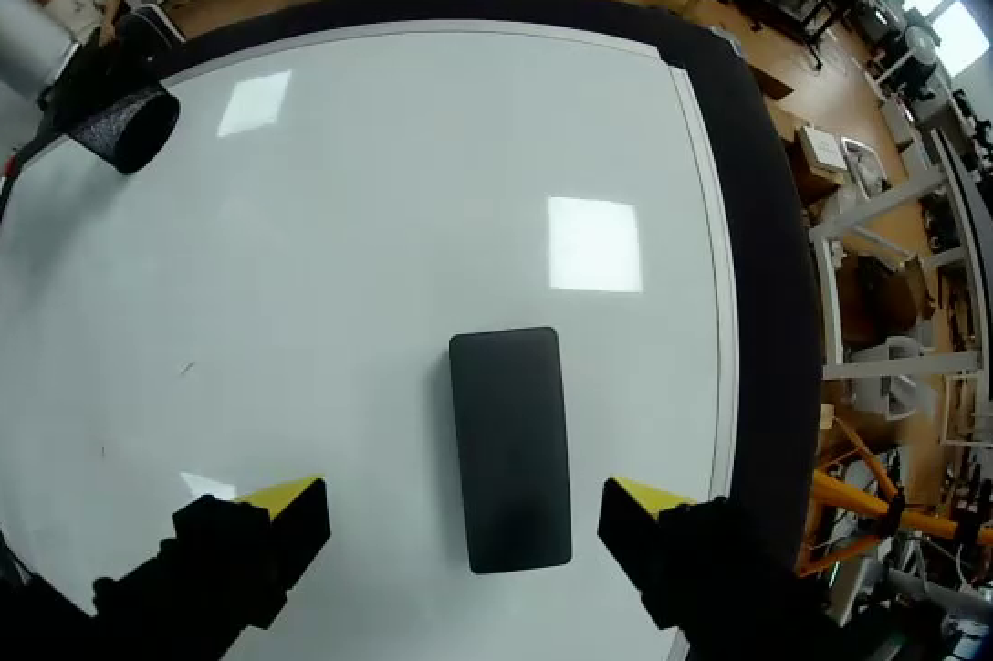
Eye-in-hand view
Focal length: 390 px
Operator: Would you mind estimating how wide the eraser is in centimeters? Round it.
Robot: The width across the eraser works out to 5 cm.
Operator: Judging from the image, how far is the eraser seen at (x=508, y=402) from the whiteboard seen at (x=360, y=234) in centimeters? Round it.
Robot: Straight-line distance, the eraser to the whiteboard: 12 cm.
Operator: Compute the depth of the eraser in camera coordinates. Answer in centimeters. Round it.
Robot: From where the picture was taken, the eraser is about 15 cm away.
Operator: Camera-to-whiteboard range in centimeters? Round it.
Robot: The whiteboard appears at a camera distance of 20 cm.
